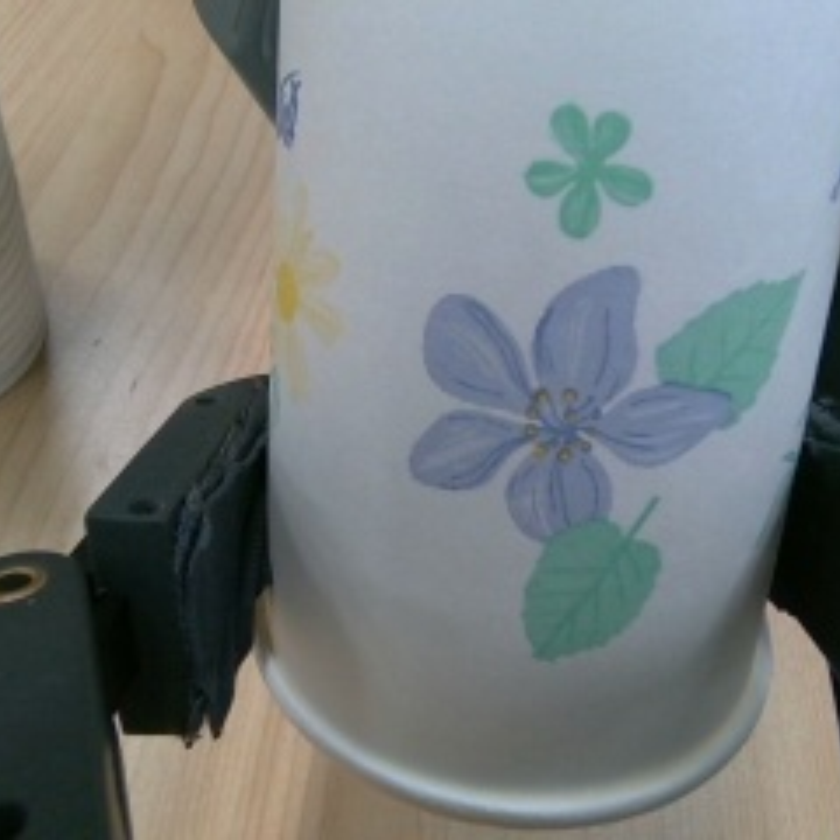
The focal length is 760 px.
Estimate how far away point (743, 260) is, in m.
0.064
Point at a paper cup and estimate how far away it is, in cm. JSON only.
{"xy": [572, 166], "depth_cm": 5.9}
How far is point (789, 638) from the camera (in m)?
0.219
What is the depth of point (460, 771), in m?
0.079
